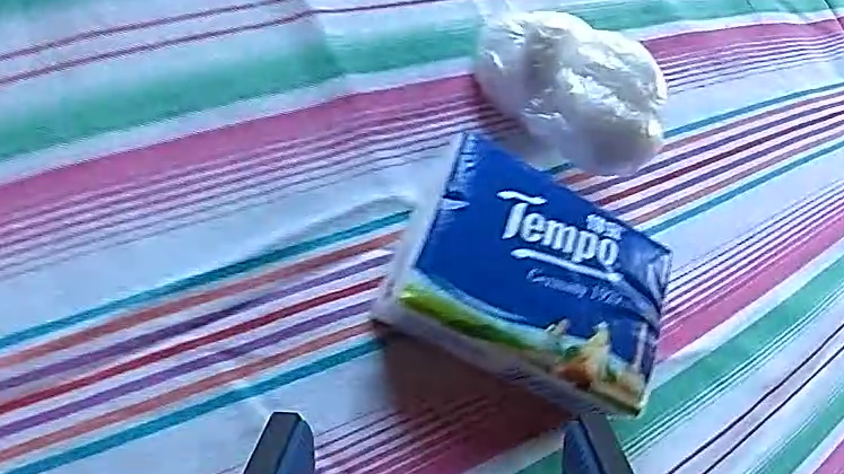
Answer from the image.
gripper aperture needed for the blue Tempo tissue pack, in metres? Answer in a sentence.
I'd say 0.053m.
Based on this photo, what's the distance between the striped tablecloth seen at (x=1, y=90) and the blue Tempo tissue pack seen at (x=529, y=293), in metres? Tell me briefly.
0.150m or so.
How far is the blue Tempo tissue pack from where the picture was taken, in metres? Answer in a sentence.
That's 0.171m.
